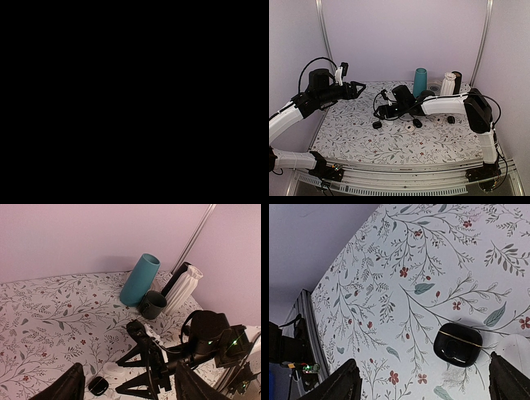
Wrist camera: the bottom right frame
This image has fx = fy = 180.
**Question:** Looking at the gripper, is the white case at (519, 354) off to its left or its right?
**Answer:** My answer: right.

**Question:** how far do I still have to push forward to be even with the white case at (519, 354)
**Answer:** 0.035m.

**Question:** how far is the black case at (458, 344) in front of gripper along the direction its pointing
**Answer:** 0.066m ahead.

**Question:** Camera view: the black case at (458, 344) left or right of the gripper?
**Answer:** Right.

